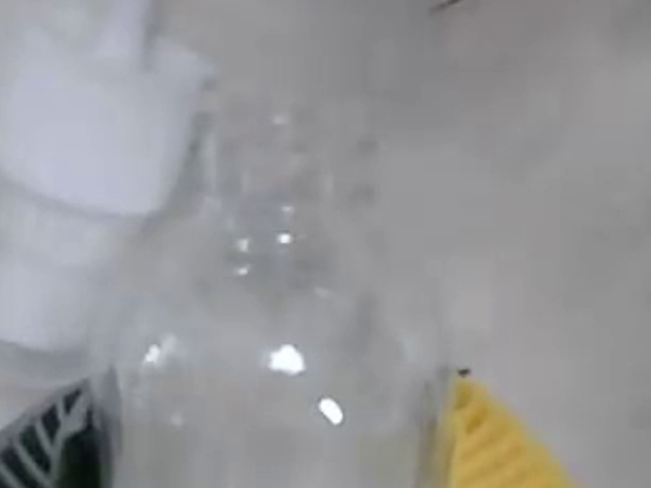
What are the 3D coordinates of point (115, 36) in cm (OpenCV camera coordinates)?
(-2.4, -2.4, 10.8)

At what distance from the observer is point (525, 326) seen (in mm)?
131

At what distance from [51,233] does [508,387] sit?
0.065 metres

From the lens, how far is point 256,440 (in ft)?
0.391

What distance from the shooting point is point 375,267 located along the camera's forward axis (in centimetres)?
12.2

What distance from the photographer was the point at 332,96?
119mm

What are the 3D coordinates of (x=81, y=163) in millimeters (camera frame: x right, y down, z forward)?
(-27, -9, 105)

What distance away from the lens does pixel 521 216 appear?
0.126 metres

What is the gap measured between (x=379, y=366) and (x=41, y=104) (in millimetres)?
52

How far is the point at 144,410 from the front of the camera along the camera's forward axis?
118 mm

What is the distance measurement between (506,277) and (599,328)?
15 mm

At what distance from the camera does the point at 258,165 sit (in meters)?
0.118

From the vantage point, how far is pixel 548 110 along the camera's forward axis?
12.2cm

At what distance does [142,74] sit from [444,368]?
5.5 centimetres

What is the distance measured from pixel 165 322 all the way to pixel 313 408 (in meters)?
0.022

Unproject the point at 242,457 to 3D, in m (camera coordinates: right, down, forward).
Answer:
(-0.011, 0.027, 0.120)

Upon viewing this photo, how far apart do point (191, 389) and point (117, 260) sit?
1.8 centimetres

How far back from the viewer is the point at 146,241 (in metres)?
0.116
